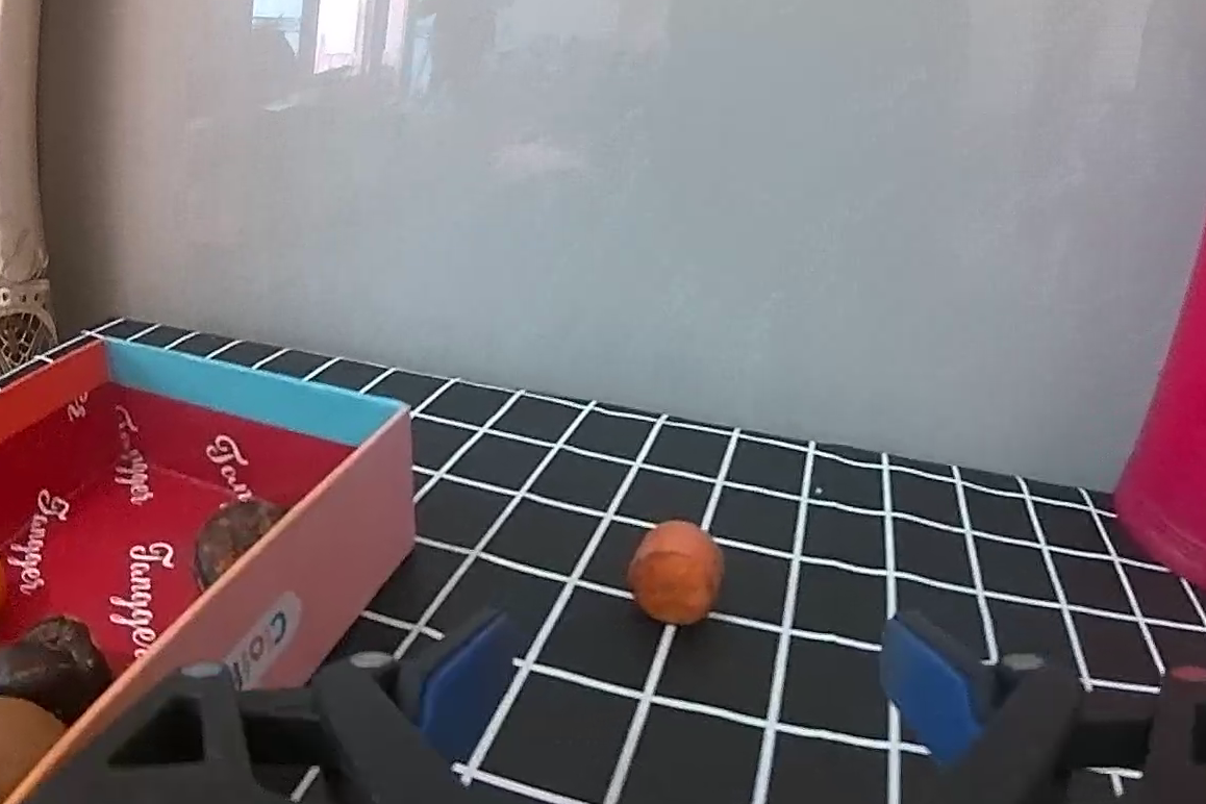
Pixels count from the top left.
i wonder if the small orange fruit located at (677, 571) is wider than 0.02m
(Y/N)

Y

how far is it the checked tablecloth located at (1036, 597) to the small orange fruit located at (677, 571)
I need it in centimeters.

I get 16.1cm.

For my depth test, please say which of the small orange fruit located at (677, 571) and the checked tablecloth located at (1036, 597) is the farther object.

Farther: the checked tablecloth

